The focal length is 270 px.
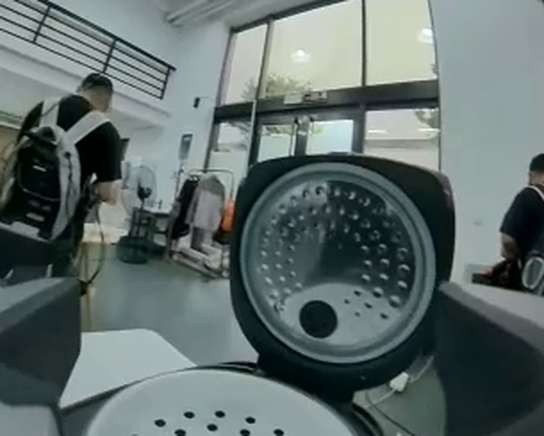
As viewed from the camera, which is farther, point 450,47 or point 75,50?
point 75,50

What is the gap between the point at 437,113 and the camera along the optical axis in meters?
2.66

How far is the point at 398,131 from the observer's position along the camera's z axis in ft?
9.59

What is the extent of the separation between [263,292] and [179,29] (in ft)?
21.15

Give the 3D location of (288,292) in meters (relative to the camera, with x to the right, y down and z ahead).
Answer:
(0.021, 0.094, 0.347)

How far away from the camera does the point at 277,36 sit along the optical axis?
12.776ft

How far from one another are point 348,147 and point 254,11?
3.07 metres

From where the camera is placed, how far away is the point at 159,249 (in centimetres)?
426.8

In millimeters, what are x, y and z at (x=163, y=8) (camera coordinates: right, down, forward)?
(-2267, -4306, 4219)

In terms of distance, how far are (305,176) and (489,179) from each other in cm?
282.6

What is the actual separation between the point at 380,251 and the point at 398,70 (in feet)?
11.39

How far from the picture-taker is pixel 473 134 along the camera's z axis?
7.570 feet

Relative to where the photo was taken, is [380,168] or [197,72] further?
[197,72]

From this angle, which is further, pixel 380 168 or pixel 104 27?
pixel 104 27

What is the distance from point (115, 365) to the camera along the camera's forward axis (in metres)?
0.53

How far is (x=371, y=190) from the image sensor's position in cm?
28.5

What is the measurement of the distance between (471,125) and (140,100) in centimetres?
499.6

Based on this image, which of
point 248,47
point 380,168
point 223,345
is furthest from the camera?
point 248,47

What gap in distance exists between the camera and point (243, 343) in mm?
2249

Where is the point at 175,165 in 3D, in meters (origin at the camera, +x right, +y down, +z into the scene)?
(-1.710, -0.897, 4.503)

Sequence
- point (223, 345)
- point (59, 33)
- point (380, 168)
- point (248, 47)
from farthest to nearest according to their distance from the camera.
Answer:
point (248, 47), point (59, 33), point (223, 345), point (380, 168)

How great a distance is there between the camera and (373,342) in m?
0.29

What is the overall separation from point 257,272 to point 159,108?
5.13 m
